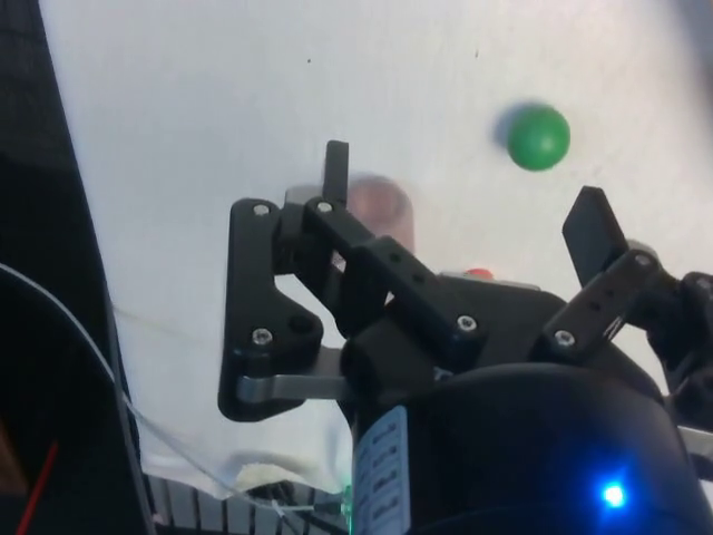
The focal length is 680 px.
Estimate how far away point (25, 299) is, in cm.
122.5
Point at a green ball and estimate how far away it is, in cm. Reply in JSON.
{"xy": [538, 136], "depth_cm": 45.8}
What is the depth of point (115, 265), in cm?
62.8
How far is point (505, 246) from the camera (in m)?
0.58
